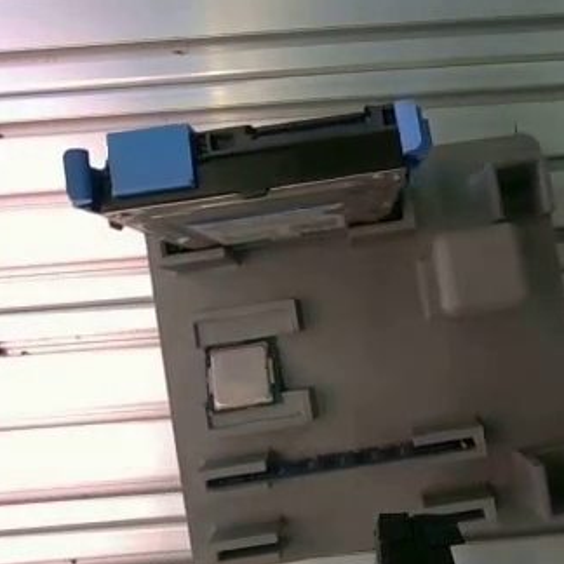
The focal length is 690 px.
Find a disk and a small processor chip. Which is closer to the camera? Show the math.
Disk: pixel (249, 185), depth: about 22.3 cm
Small processor chip: pixel (239, 371), depth: about 35.8 cm
Depths: 22.3 < 35.8
Answer: disk
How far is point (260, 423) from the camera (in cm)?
35.5
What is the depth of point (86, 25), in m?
0.381
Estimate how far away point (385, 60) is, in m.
0.384
